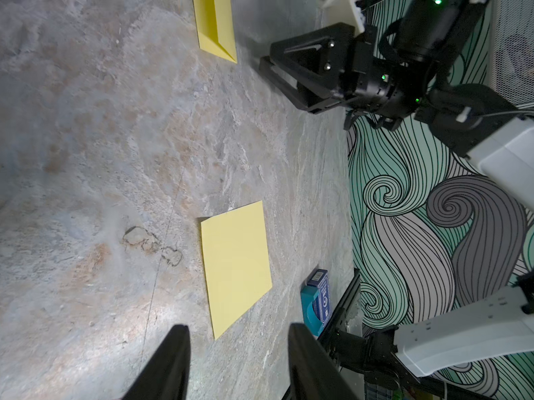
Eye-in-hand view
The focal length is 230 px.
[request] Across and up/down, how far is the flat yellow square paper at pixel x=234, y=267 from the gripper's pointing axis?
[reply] left by 5 mm, then down by 90 mm
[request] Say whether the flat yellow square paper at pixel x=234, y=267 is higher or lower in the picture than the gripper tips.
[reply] higher
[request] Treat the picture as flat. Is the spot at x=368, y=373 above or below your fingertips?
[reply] below
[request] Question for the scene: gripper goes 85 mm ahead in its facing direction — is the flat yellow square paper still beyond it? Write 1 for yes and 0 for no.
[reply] 1
